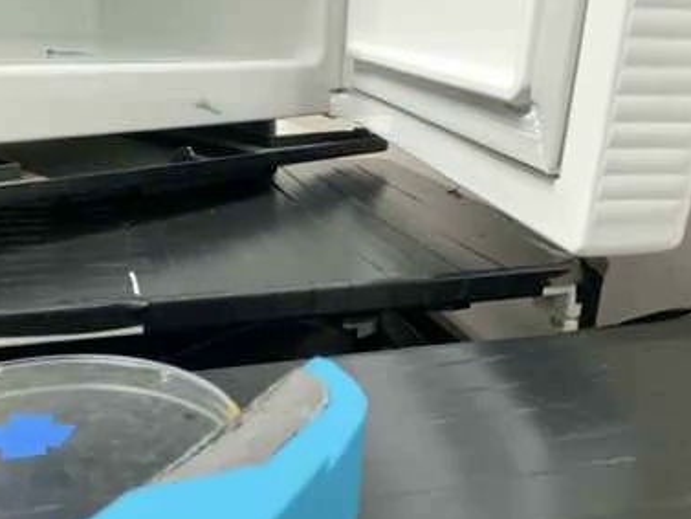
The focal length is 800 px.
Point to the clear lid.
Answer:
[127,404]

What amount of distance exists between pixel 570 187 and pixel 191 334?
0.491 feet

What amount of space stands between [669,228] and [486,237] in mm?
142

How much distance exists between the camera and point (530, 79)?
10.55 inches

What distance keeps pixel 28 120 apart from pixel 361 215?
0.575 feet

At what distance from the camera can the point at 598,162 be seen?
0.242 metres

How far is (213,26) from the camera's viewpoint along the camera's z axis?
596 millimetres

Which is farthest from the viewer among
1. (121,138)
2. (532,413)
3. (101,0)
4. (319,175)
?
(101,0)

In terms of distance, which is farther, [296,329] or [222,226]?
[222,226]

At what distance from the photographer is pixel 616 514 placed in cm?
17.6

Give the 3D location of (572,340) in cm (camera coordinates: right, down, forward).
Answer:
(7.4, 2.7, 26.8)

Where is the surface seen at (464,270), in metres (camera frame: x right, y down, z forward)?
(0.050, 0.005, 0.342)

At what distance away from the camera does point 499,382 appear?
23.5 cm

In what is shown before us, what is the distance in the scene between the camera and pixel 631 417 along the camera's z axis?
0.218 meters

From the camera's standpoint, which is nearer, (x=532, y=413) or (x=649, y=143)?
(x=532, y=413)

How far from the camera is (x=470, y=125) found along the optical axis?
325 millimetres

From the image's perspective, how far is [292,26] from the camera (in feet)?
1.792
